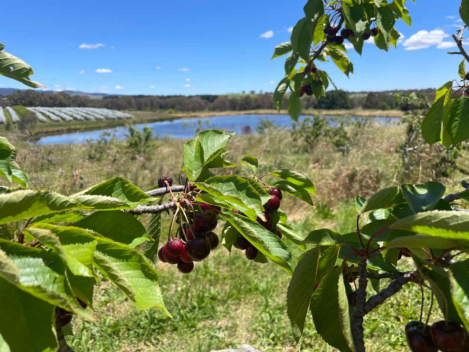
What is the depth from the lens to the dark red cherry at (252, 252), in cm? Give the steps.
Opposite edges: (251, 245), (251, 260)
Physical span across the view ~ 2.0 cm
Apparent span = 260 - 245 = 15 px
Focal length ~ 390 px
Distance = focal length * physical span / apparent span = 390 * 2.0 / 15 = 52.0 cm
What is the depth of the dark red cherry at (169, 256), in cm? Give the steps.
Opposite edges: (162, 248), (179, 261)
Physical span across the view ~ 2.5 cm
Apparent span = sqrt((179 - 162)**2 + (261 - 248)**2) = 21 px
Distance = focal length * physical span / apparent span = 390 * 2.5 / 21 = 46.4 cm
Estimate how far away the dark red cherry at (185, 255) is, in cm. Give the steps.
Opposite edges: (183, 245), (192, 262)
Physical span across the view ~ 2.2 cm
Apparent span = sqrt((192 - 183)**2 + (262 - 245)**2) = 19 px
Distance = focal length * physical span / apparent span = 390 * 2.2 / 19 = 45.2 cm
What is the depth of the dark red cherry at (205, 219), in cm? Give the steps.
Opposite edges: (193, 220), (217, 220)
Physical span across the view ~ 2.7 cm
Apparent span = 217 - 193 = 24 px
Distance = focal length * physical span / apparent span = 390 * 2.7 / 24 = 43.9 cm
